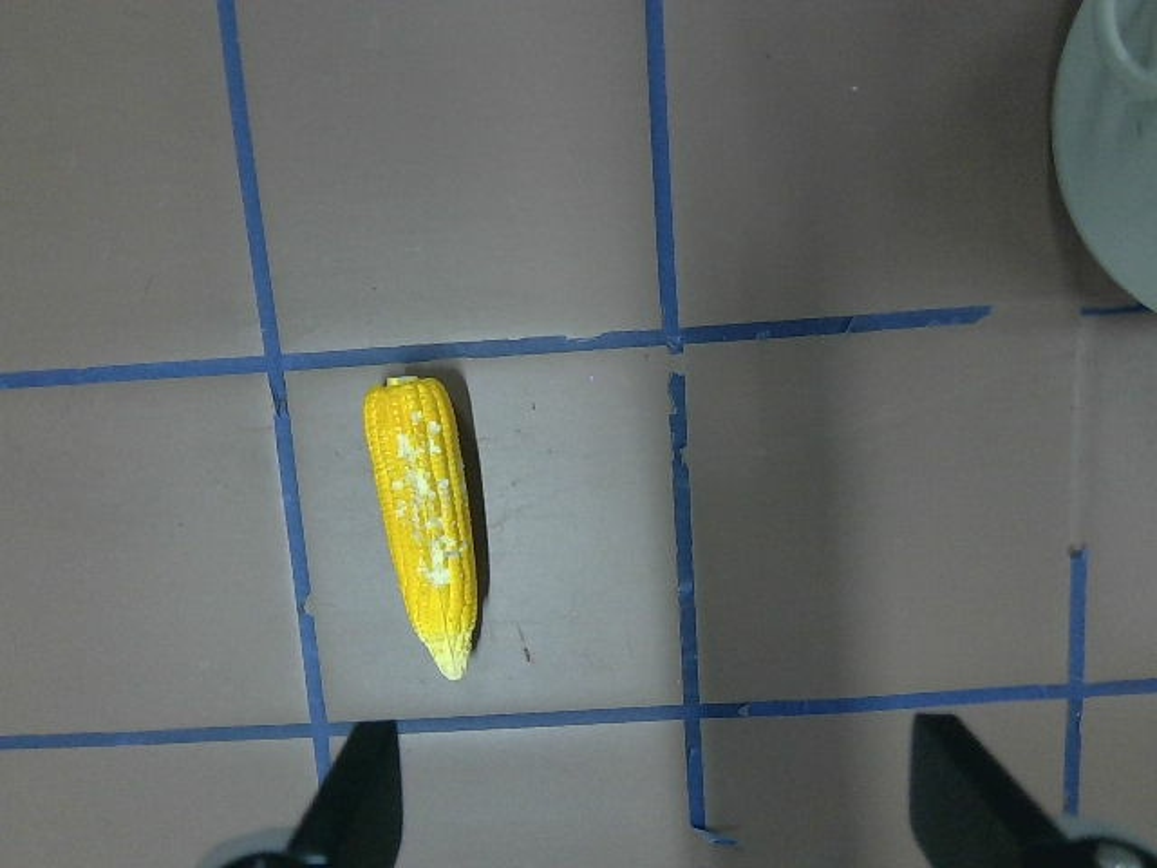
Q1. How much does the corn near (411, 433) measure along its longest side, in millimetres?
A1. 180 mm.

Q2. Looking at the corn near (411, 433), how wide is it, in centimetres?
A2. 5 cm.

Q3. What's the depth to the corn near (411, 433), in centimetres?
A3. 46 cm.

